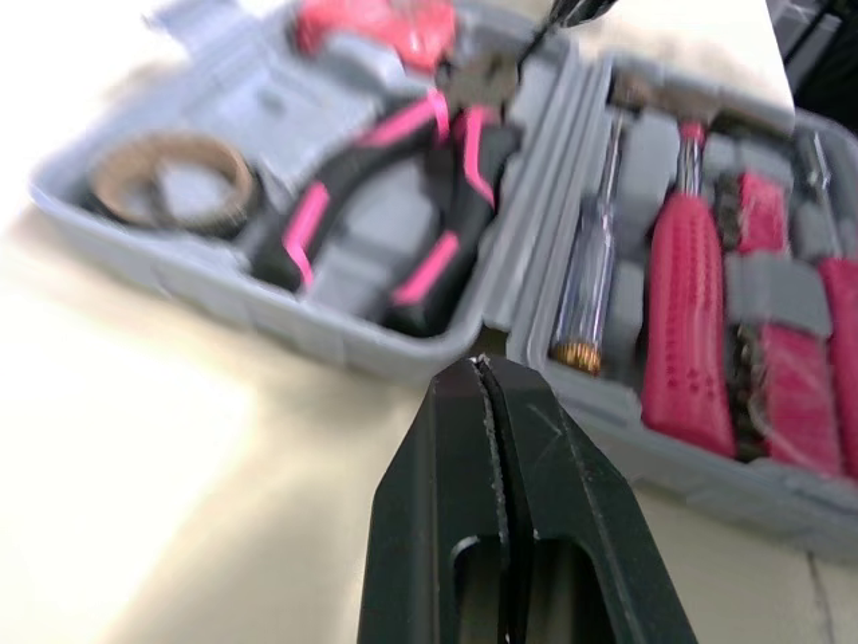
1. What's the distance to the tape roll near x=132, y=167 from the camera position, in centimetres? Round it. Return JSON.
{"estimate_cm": 14}
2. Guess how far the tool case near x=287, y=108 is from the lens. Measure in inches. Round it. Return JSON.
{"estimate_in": 7}
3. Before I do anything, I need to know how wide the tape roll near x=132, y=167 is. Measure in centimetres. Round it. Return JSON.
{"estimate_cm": 4}
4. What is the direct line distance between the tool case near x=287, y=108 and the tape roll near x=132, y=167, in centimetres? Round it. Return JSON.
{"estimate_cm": 6}
